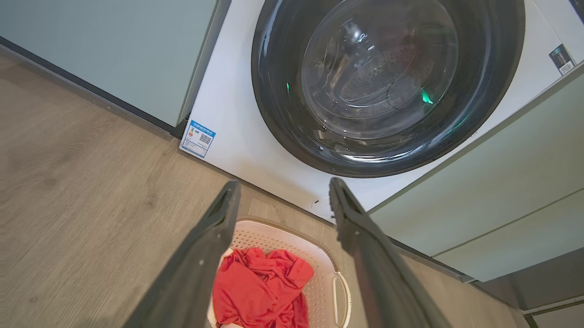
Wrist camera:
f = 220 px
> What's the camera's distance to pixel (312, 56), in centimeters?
44.8
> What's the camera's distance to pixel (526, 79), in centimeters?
41.8
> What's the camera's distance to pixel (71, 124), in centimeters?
55.2
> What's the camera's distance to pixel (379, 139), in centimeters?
52.8
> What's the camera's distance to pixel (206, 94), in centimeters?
51.7
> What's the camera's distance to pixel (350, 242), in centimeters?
8.0
